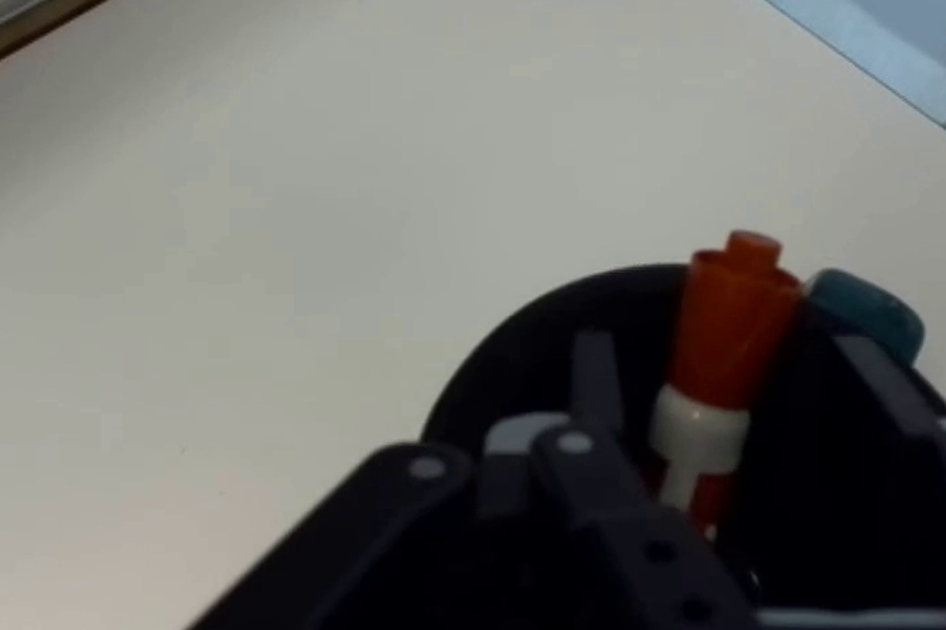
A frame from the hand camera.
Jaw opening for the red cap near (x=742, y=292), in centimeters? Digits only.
1.7
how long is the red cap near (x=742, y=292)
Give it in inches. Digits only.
1.2
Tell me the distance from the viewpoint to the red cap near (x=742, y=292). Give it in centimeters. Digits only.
16.2
